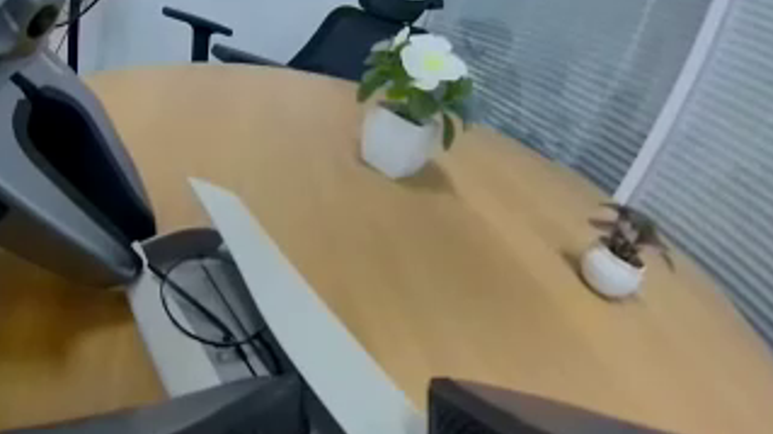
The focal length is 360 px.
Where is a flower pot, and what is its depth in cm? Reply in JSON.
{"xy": [396, 146], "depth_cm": 37.5}
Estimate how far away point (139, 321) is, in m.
0.15
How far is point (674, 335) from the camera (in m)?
0.30
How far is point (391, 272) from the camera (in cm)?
25.7
